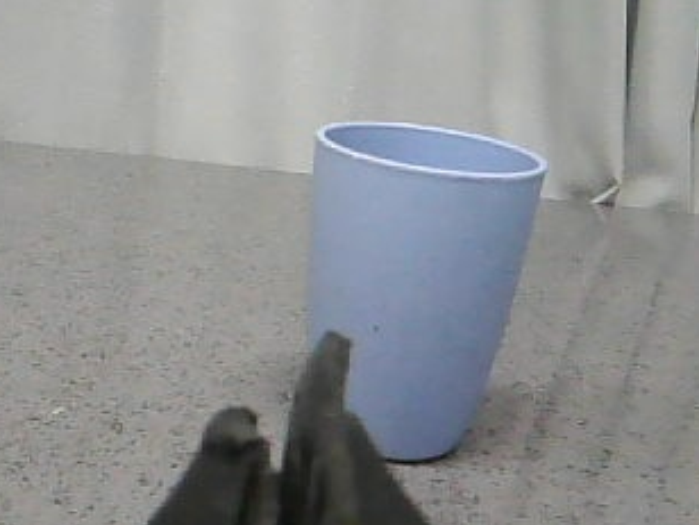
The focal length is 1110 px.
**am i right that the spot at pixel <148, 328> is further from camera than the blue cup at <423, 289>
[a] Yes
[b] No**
[a] Yes

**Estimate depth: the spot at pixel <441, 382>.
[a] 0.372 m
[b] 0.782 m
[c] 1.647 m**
[a] 0.372 m

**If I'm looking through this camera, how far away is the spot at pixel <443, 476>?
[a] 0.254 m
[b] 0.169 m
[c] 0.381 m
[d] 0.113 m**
[c] 0.381 m

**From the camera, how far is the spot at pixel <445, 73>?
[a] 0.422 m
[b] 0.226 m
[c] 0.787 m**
[c] 0.787 m

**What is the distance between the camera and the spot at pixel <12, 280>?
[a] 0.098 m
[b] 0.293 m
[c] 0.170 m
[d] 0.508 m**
[d] 0.508 m

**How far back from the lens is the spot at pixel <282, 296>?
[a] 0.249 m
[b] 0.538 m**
[b] 0.538 m

